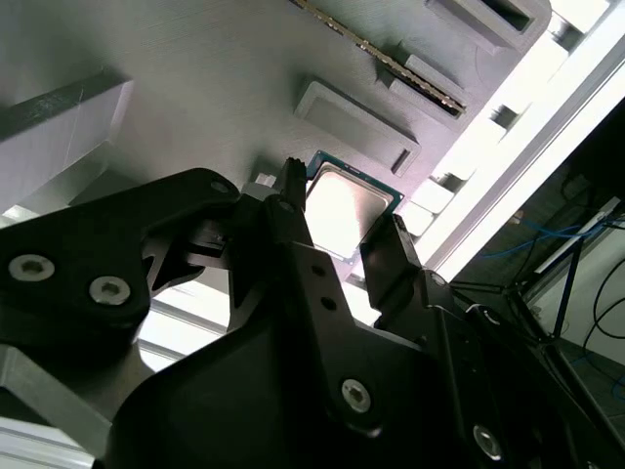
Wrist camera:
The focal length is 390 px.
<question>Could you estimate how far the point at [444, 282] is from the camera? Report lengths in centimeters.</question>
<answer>12.3 centimeters</answer>
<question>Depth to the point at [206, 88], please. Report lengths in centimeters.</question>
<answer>17.1 centimeters</answer>
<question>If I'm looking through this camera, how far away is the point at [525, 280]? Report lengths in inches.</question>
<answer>46.8 inches</answer>
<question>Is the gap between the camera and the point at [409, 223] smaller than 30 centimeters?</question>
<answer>yep</answer>
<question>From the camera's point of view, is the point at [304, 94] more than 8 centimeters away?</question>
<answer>yep</answer>
